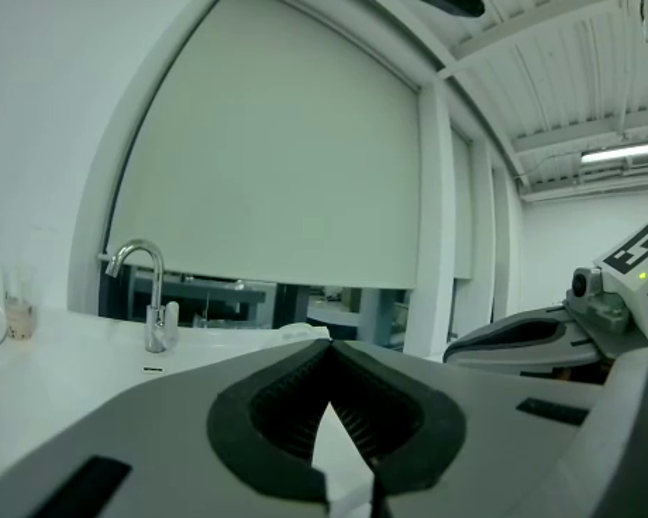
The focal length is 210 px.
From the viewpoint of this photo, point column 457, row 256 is 1.648 m away.
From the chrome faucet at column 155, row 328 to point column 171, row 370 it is 0.102 m.
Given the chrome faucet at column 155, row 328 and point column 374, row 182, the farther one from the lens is point column 374, row 182.
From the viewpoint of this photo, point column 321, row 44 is 0.873 m away.
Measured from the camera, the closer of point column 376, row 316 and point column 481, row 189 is point column 376, row 316.
